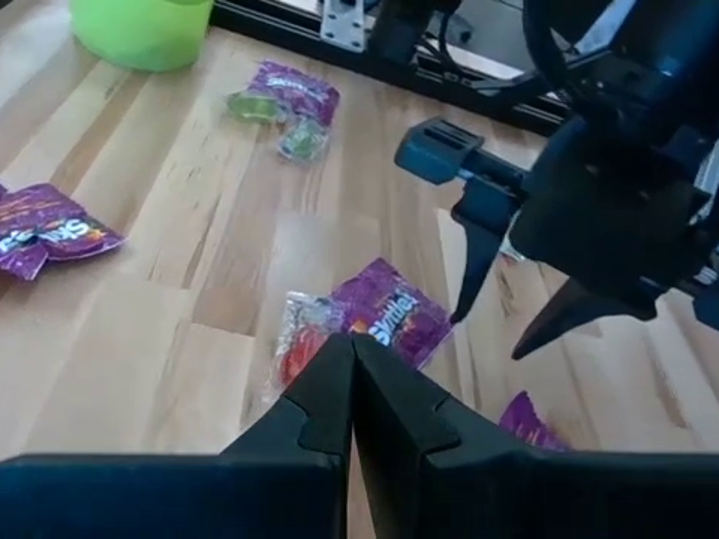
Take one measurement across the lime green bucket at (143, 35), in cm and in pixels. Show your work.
Real span ≈ 10.6 cm
Edges: (78, 35), (204, 35)
Apparent span = 204 - 78 = 126 px
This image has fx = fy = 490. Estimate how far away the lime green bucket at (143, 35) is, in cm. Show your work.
Depth = focal length · real span / apparent span = 490 · 10.6 / 126 = 41.2 cm
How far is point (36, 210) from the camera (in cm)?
28.8
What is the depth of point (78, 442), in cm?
21.9
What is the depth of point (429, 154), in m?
0.239
